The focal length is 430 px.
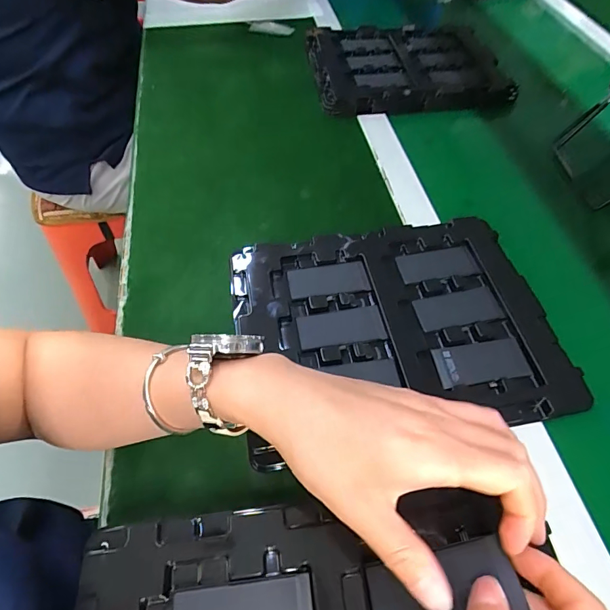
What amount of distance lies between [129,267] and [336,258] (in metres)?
0.21

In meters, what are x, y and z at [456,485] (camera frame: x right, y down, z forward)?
(0.072, 0.086, 0.204)

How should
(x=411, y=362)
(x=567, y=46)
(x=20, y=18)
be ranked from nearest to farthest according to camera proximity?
(x=411, y=362), (x=20, y=18), (x=567, y=46)

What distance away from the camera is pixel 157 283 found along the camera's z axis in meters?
0.42

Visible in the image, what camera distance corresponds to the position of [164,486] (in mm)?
309

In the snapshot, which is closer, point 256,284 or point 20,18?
point 256,284

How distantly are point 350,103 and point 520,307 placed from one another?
366 millimetres

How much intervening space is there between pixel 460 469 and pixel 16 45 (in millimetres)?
803

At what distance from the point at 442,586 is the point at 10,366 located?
295mm

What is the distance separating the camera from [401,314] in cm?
39.4

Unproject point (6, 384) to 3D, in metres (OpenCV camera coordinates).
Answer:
(-0.201, 0.054, 0.287)

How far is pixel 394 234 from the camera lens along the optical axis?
0.44 meters

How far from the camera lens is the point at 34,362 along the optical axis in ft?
0.96

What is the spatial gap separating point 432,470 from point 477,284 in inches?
10.02

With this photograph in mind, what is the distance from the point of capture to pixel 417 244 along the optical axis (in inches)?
17.28

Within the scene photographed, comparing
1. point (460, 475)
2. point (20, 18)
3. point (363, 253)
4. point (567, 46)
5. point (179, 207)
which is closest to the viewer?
point (460, 475)

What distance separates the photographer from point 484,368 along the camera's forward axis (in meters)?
0.36

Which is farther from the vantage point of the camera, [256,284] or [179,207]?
[179,207]

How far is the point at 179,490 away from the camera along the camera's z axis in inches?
12.22

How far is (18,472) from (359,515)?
47.9 cm

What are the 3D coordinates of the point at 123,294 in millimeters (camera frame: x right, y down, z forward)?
(-174, -10, 410)

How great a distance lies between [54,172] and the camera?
76.6cm

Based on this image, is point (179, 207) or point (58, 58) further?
point (58, 58)
